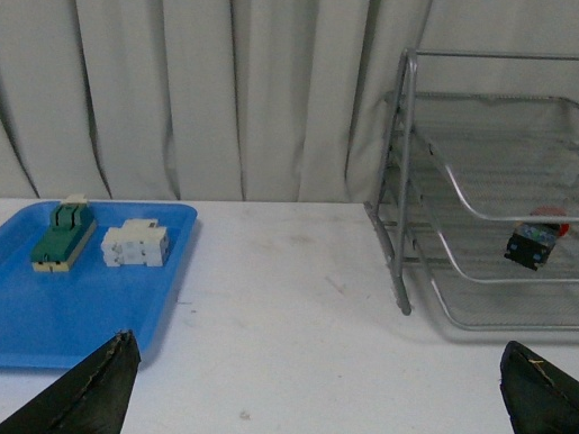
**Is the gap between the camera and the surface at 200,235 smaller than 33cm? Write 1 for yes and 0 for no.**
0

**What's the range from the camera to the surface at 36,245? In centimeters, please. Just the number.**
56.6

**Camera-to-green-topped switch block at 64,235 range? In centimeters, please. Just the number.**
58.5

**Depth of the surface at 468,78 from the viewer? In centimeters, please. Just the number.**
65.1

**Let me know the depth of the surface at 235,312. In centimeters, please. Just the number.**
51.2

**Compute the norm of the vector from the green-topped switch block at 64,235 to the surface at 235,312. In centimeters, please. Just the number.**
26.3

